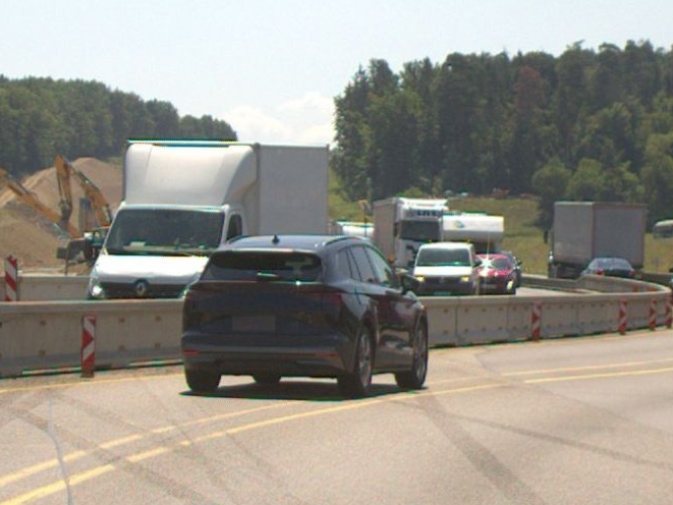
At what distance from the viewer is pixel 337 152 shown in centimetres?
5537

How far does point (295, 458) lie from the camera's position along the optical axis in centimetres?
2424

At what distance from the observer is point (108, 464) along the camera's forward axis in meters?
23.5

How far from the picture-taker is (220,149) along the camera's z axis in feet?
177

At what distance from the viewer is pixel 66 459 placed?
77.1 ft

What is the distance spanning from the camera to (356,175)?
186 feet

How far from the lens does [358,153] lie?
5682 cm

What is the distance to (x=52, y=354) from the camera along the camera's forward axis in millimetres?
37626
